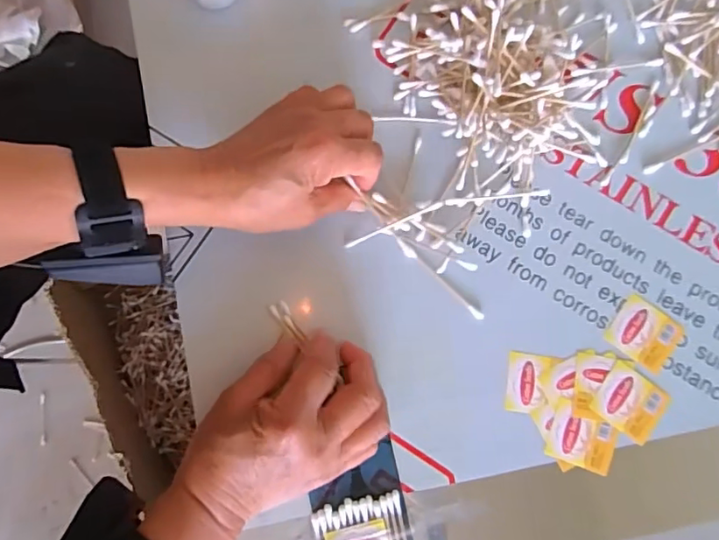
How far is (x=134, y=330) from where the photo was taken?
2.563ft

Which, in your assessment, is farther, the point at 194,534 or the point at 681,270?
the point at 681,270

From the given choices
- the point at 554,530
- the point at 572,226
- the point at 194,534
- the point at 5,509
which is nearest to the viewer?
the point at 194,534

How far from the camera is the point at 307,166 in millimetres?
327

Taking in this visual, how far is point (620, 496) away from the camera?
368mm

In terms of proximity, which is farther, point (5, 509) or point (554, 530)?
point (5, 509)

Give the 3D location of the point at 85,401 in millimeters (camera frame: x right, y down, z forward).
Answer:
(-400, 192, 799)

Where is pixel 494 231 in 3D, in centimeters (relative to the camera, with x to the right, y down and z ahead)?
(9.6, -2.8, 39.9)

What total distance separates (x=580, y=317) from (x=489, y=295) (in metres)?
0.064

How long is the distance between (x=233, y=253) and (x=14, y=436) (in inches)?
24.56

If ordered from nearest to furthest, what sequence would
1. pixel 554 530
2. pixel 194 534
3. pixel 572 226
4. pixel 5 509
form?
pixel 194 534, pixel 554 530, pixel 572 226, pixel 5 509

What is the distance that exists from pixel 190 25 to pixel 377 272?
0.808 feet

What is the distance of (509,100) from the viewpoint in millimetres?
389

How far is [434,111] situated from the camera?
1.323 ft

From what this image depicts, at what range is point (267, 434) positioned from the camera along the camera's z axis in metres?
0.307

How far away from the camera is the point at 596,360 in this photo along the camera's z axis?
0.383 metres

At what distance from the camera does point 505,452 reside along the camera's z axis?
37.2 centimetres

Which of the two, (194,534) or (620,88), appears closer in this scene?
(194,534)

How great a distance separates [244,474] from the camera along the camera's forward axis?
314 millimetres

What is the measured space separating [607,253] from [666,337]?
69mm

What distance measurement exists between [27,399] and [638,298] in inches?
31.88

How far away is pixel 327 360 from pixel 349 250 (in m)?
0.085

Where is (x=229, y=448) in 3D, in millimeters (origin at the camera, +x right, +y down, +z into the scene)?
(-74, 101, 311)
